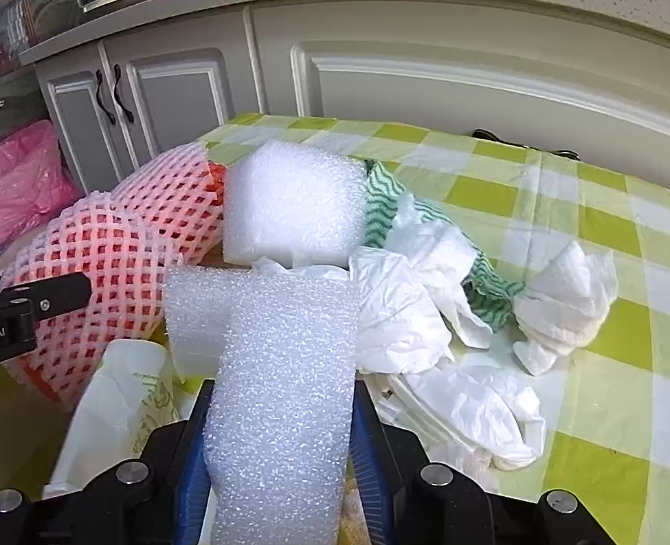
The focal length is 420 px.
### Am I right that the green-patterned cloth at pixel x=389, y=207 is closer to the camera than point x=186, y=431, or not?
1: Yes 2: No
2

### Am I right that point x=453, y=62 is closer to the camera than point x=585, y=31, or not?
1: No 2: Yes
1

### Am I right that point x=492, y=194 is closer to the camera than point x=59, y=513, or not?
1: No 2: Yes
1

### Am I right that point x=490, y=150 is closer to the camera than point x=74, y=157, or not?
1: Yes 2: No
1

